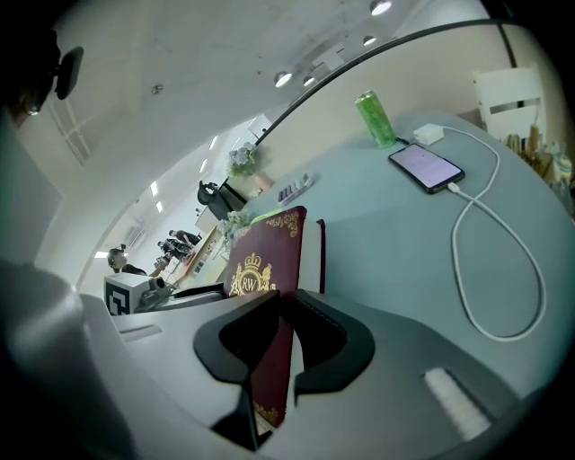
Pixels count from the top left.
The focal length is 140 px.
Q: Estimate how far from the lens the surface at (264, 254) is.
A: It's about 0.131 m away.
Q: Quick one: depth of the surface at (250, 199)?
A: Its depth is about 1.024 m.
Q: Find the real distance, not the image one, between the surface at (250, 199) and the surface at (288, 169).
A: It comes to 0.432 m.
